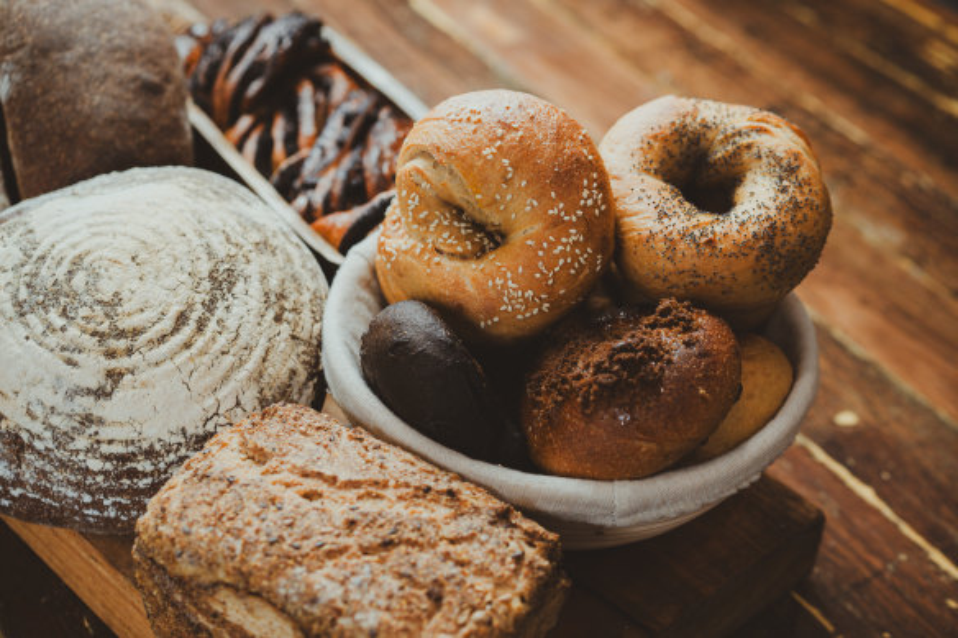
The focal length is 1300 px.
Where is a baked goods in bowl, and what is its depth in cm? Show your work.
Pixel: (555, 492)
Endpoints: (328, 379), (757, 473)
Apparent size = √((757 - 328)² + (473 - 379)²) = 439 px
True size ≈ 19.8 cm
Distance = focal length × true size / apparent size = 1300 × 19.8 / 439 = 58.6 cm
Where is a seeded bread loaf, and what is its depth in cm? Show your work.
Pixel: (337, 543)
Endpoints: (140, 520), (560, 569)
Apparent size = √((560 - 140)² + (569 - 520)²) = 423 px
True size ≈ 17.7 cm
Distance = focal length × true size / apparent size = 1300 × 17.7 / 423 = 54.4 cm
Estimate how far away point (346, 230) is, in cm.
75.0
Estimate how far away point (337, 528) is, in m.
0.544
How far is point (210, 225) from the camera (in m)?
0.688
